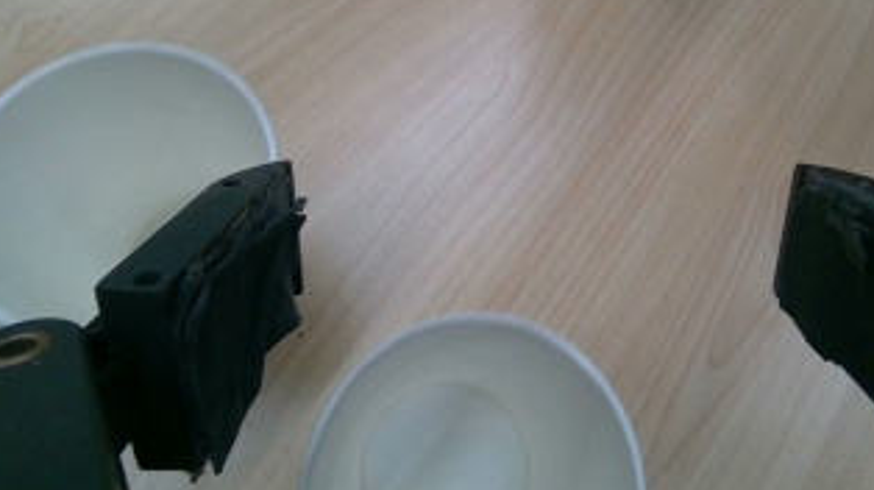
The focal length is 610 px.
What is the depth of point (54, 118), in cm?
15.2
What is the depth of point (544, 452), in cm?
19.9
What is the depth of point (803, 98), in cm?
26.9
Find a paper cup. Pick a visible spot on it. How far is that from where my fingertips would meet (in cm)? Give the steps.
Where the fingertips would meet: pixel (533, 221), depth ~ 11.2 cm
Paper cup: pixel (471, 430), depth ~ 19.9 cm
Ahead = object depth - fingertip depth = 19.9 - 11.2 = 8.7 cm
Right of the fingertips ~ -1.2 cm
Down from the fingertips ~ 7.4 cm
Total distance = sqrt(ahead**2 + right**2 + down**2) = sqrt(8.7**2 + (-1.2)**2 + 7.4**2) = 11.5 cm
